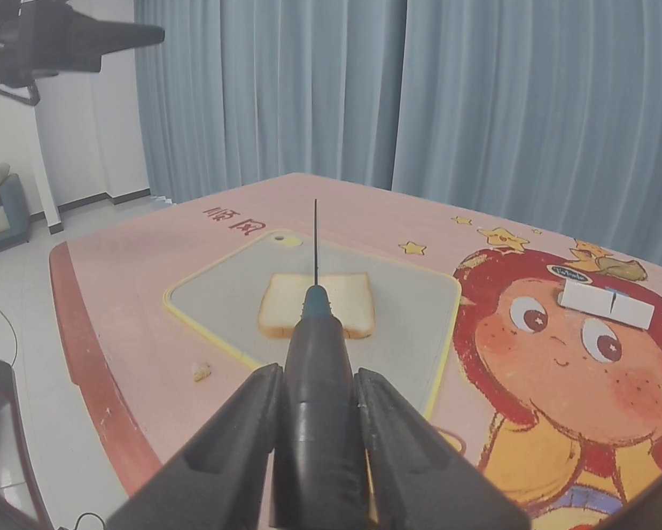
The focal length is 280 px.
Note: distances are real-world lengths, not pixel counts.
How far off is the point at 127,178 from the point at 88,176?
46.6 centimetres

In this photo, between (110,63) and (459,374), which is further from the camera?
(110,63)

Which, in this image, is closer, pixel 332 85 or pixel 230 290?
pixel 230 290

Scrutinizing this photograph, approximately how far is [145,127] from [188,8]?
145.3 centimetres

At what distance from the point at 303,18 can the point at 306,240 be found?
1.231m

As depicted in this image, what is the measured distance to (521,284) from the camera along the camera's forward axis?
29.0 cm

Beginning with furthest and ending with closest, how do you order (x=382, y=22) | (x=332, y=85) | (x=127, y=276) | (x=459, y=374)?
(x=332, y=85) → (x=382, y=22) → (x=127, y=276) → (x=459, y=374)

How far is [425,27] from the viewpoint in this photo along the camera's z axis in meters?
0.717

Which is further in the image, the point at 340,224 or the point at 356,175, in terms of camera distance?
the point at 356,175

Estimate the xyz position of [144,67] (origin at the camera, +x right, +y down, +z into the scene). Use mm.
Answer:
(-1823, -1867, 1949)

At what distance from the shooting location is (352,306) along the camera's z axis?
0.784ft

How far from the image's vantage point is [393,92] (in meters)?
0.903

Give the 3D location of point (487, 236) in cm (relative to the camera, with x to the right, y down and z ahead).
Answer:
(24.1, -3.9, 39.7)

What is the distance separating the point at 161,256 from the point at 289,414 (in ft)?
1.059

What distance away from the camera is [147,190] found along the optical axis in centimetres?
283.3

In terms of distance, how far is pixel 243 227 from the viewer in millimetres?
402

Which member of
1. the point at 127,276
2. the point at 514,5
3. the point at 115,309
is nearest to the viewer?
the point at 115,309

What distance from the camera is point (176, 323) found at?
8.93 inches

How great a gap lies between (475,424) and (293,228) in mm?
326

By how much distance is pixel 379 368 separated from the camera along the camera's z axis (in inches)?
7.76

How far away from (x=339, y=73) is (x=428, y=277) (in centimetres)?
107.5

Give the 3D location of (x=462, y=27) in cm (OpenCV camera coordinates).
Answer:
(44.6, -76.2, 66.2)

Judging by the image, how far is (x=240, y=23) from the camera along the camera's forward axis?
1.130 metres
